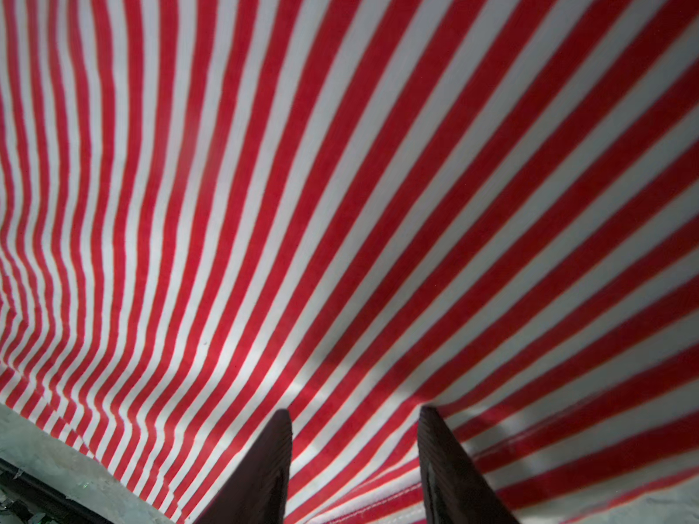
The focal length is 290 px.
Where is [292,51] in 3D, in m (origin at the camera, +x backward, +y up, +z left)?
(-0.067, 0.045, 0.013)

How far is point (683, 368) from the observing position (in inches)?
2.73

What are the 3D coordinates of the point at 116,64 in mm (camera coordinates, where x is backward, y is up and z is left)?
(-81, 51, 64)

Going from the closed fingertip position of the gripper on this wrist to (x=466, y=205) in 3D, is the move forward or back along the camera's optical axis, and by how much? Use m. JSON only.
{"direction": "back", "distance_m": 0.021}

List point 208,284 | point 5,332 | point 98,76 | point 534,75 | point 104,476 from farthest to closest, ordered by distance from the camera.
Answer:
point 104,476 → point 5,332 → point 208,284 → point 98,76 → point 534,75

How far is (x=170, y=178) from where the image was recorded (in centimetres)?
9.4

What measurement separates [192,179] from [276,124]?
3.5cm

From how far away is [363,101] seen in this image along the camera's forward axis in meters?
0.07

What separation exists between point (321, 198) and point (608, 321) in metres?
0.08

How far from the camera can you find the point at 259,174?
8.5cm

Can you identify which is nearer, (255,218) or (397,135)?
(397,135)

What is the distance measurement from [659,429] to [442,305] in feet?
0.20

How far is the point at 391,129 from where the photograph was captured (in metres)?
0.07

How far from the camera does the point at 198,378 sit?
0.14 meters

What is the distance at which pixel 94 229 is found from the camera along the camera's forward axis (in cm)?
11.4

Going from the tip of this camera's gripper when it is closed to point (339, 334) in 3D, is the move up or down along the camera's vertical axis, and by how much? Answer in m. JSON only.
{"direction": "up", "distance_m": 0.026}

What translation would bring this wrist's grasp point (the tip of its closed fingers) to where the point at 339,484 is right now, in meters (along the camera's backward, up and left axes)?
(-0.028, -0.037, 0.004)

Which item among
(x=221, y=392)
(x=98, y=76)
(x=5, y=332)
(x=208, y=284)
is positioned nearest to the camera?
(x=98, y=76)

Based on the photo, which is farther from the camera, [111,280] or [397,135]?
[111,280]

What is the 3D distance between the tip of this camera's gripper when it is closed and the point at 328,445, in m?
0.03

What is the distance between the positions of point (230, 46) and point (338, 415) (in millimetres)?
113

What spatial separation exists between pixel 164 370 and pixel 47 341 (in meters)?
0.08

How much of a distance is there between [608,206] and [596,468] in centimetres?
6.9

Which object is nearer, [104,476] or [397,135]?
[397,135]

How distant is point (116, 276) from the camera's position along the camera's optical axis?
0.400ft

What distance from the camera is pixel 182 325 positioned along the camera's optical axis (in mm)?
125

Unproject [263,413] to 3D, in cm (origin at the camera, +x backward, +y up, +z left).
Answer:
(-12.9, -6.1, 3.7)
